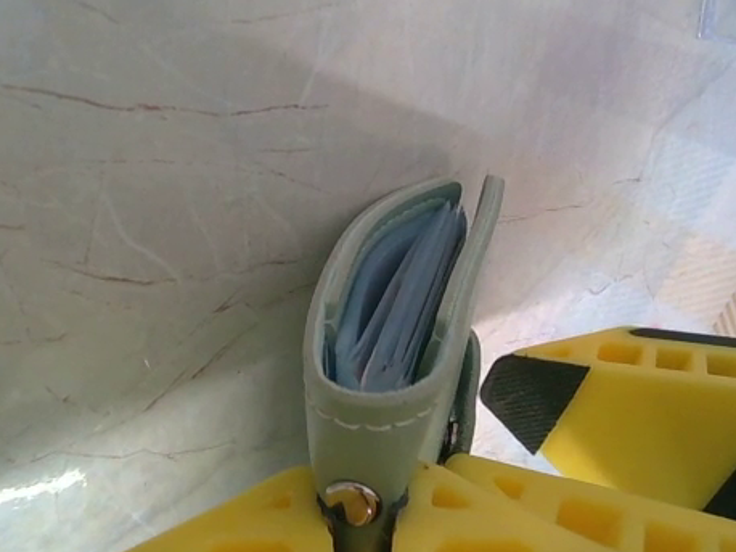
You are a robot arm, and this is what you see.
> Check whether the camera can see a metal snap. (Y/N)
Y
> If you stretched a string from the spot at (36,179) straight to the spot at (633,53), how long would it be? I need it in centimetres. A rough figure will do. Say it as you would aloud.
fifteen centimetres
